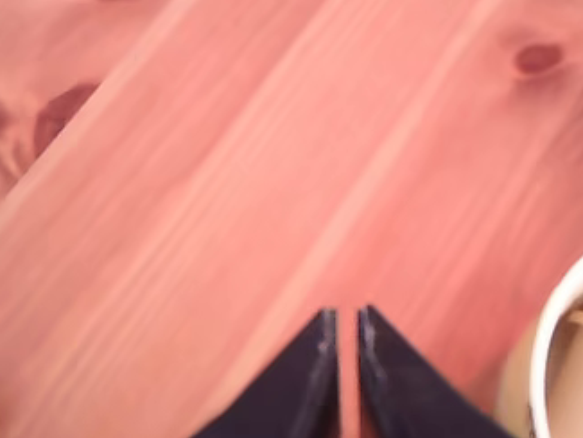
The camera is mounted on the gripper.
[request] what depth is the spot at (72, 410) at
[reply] The camera sees the spot at (72, 410) at a depth of 24.8 centimeters.
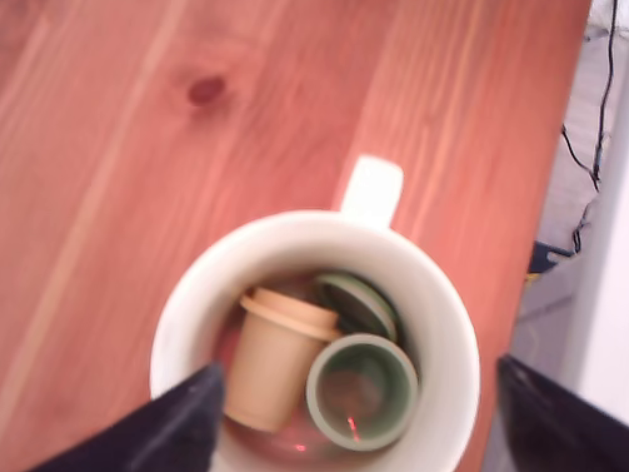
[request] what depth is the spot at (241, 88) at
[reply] The camera sees the spot at (241, 88) at a depth of 24.2 centimeters.
